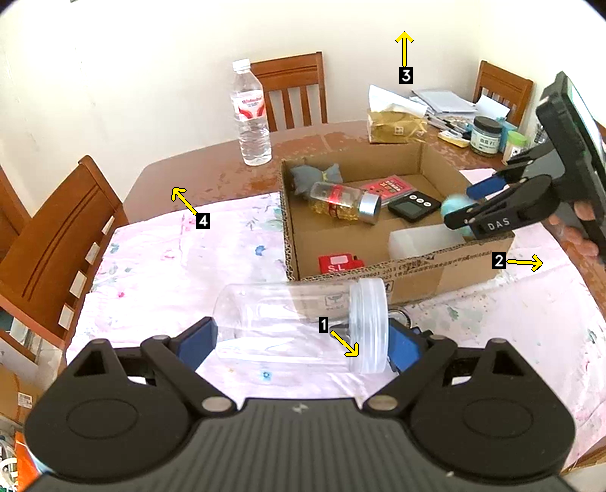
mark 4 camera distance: 0.546 meters
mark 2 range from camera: 0.298 meters
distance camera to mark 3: 0.987 meters
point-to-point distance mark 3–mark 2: 1.295 meters
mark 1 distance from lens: 0.133 meters
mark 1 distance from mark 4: 0.539 meters
